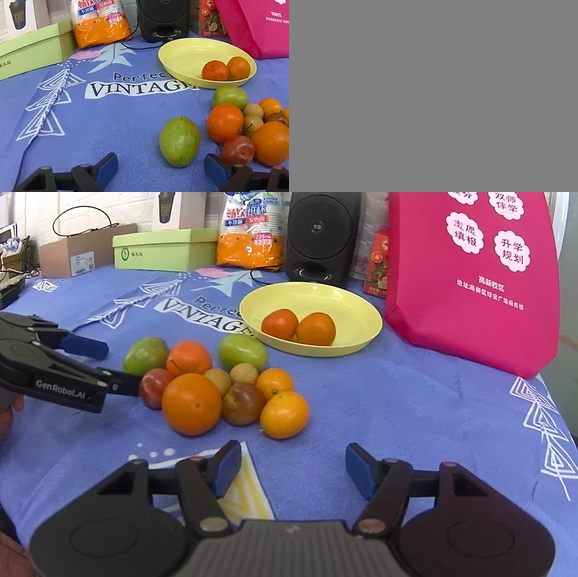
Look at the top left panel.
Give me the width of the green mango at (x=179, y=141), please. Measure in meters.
0.038
